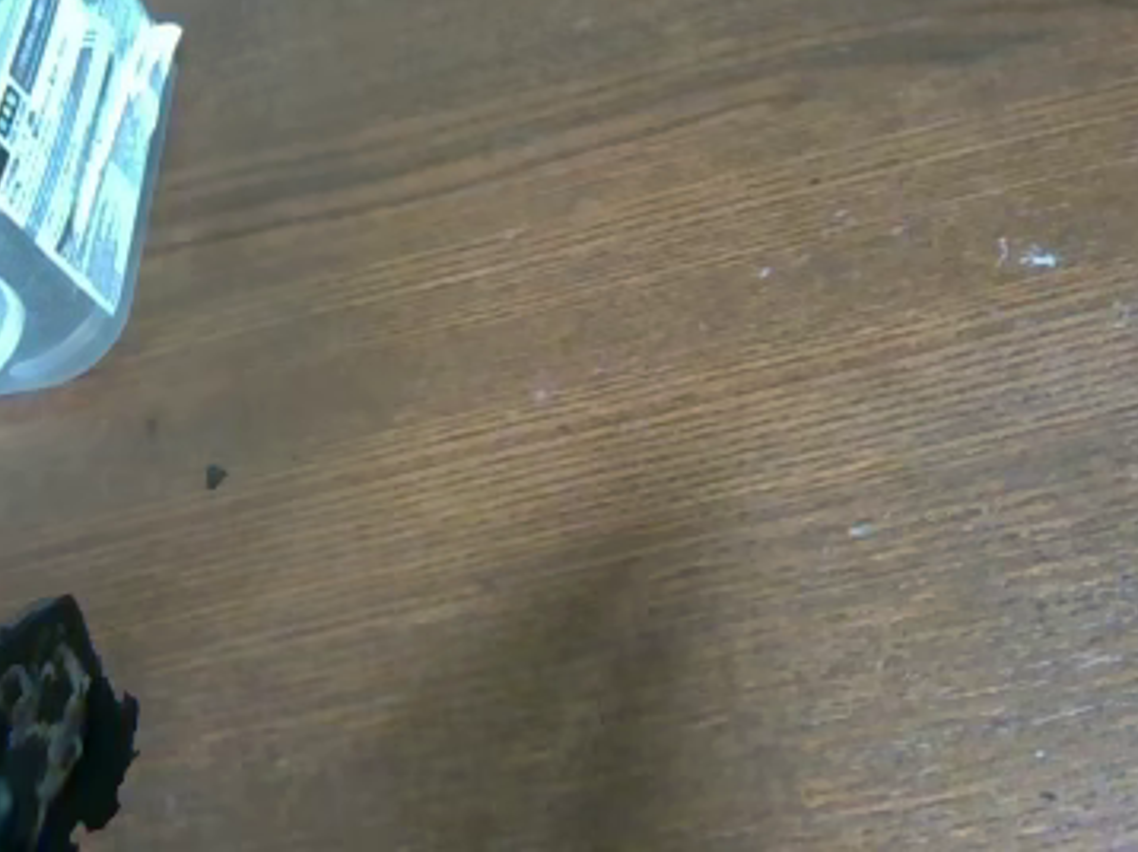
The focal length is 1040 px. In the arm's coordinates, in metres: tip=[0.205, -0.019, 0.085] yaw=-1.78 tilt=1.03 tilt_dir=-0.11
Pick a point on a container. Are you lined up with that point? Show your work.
Container: pixel (20, 179)
Going straight down, the gripper lands at: (683, 800)
Gap right in the image: about -0.125 m
Gap up in the image: about 0.109 m
Image right, in the arm's axes = (cos(yaw), sin(yaw)) = (cos(-1.78), sin(-1.78)) = (-0.208, -0.978)
Image up, in the arm's axes = (-sin(yaw), cos(yaw)) = (0.978, -0.208)
Move = gap right * image right + gap up * image up = -0.125 * (-0.208, -0.978) + 0.109 * (0.978, -0.208) = (0.133, 0.100) m
New position = tip + move = (0.205, -0.019) + (0.133, 0.100) = (0.338, 0.081) m
Distance to move = sqrt(0.133^2 + 0.100^2) = 0.166 m
Lined up (within 0.02 m)? 0.166 >= 0.02, so no
